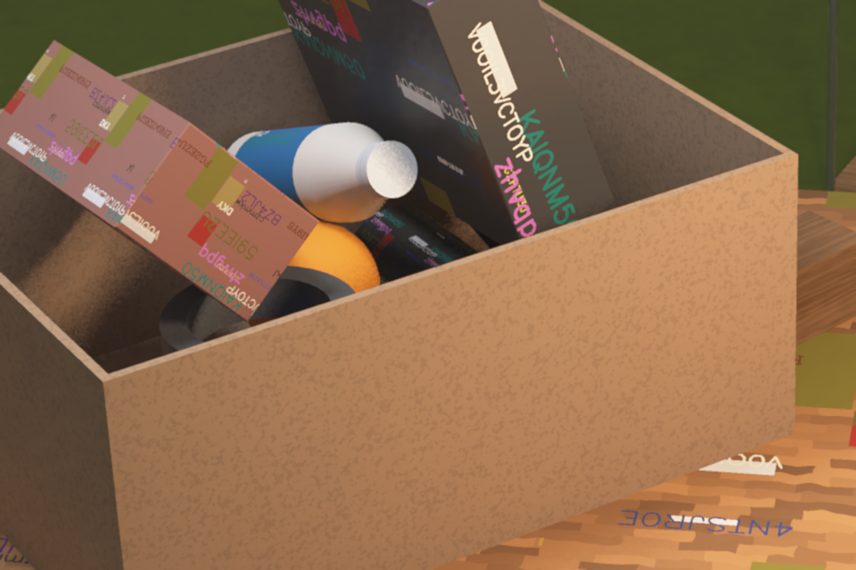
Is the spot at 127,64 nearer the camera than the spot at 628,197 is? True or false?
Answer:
False.
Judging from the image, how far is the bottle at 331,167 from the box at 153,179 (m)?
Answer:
0.15 metres.
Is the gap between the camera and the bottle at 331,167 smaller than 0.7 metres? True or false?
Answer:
False.
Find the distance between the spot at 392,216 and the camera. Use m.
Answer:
1.83 metres.
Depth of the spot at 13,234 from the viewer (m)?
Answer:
1.77 metres.
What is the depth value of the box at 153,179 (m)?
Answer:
1.57 metres.
